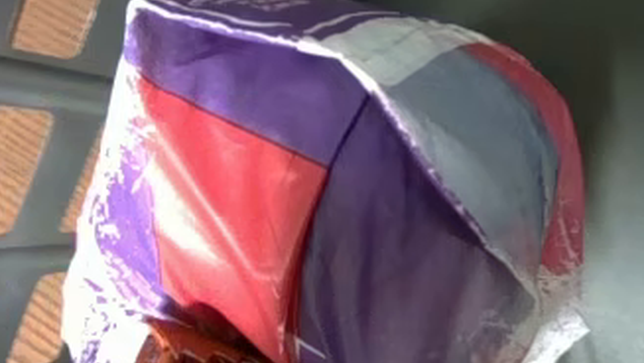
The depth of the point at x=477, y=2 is 176 mm.
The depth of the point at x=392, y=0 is 184 mm.
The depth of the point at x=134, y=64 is 90 mm.
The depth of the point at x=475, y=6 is 176 mm.
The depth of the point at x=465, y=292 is 73 mm.
